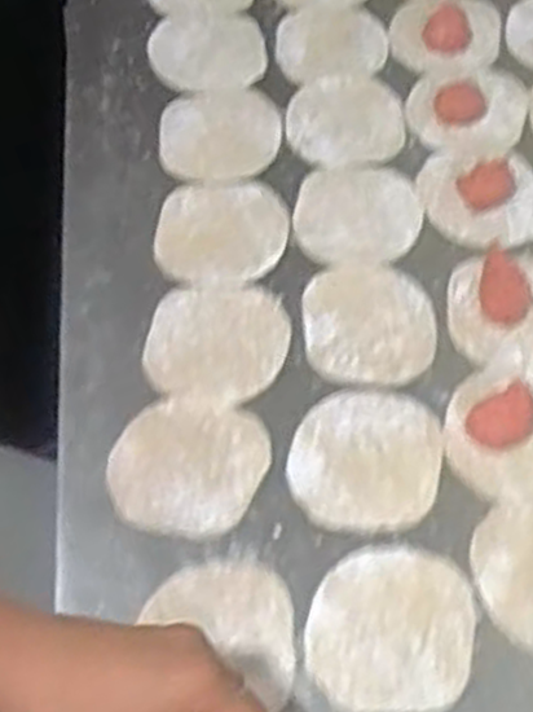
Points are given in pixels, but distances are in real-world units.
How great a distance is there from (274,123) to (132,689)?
417 millimetres

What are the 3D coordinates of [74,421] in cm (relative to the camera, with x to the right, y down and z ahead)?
(-11.5, 3.8, 61.5)

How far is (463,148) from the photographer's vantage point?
0.706m

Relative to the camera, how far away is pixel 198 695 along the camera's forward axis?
440mm

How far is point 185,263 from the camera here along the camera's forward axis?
662 millimetres

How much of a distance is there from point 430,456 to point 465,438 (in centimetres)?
2.3

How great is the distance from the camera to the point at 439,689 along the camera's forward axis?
0.543 metres

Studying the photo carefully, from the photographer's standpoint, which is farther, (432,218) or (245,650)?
(432,218)

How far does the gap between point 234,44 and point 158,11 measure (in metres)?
0.075

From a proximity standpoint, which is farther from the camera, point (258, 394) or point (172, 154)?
point (172, 154)

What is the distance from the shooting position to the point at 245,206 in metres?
0.686

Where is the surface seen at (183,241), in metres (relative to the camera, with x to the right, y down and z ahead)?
(-0.055, -0.076, 0.669)

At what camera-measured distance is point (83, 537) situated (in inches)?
22.75

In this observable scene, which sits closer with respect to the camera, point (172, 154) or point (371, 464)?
point (371, 464)

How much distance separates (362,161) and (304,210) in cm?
6.4

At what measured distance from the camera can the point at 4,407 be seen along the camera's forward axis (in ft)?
4.823

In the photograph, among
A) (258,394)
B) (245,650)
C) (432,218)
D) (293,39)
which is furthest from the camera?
(293,39)

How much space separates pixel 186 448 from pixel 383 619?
0.142 meters

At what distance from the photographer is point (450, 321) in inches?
25.01

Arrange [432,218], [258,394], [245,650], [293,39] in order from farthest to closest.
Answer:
[293,39], [432,218], [258,394], [245,650]

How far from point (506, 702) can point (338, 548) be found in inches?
4.37

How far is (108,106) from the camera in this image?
73.0 cm

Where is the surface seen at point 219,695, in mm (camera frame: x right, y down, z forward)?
(-20, 139, 446)
